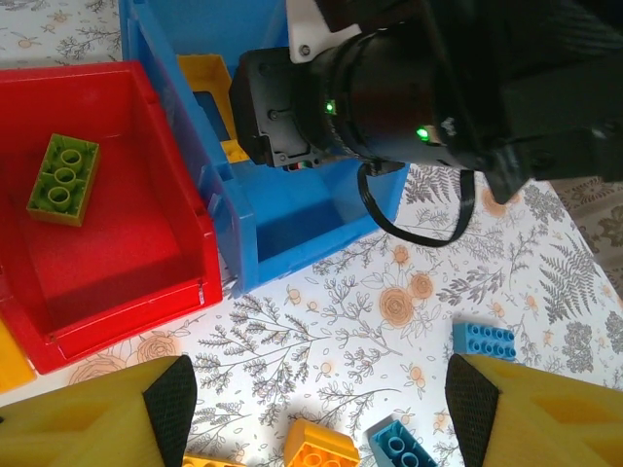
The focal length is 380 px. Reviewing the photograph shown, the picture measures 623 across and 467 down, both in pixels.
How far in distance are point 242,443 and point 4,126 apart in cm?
28.1

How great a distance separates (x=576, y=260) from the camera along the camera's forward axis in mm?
514

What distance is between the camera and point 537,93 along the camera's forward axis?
0.095 metres

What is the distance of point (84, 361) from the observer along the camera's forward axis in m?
0.263

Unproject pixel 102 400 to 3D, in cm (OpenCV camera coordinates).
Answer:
(-3.9, 3.1, 7.0)

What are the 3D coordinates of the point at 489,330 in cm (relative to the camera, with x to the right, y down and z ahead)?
(17.7, 9.8, 38.3)

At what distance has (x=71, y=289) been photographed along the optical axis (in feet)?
0.889

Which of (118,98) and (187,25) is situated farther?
(187,25)

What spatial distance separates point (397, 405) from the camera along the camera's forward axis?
0.343 metres

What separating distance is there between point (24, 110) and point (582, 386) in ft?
1.065

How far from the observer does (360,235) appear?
0.327 meters

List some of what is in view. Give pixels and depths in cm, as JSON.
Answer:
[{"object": "red bin", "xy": [118, 264], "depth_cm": 28.9}, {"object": "blue bin", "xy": [311, 224], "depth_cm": 36.7}]

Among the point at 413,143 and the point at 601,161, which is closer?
the point at 601,161

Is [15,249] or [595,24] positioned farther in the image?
[15,249]

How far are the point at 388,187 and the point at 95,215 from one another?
0.237 m

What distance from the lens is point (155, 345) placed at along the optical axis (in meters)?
0.283

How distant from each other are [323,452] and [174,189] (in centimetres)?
22.0

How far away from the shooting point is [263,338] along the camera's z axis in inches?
12.46
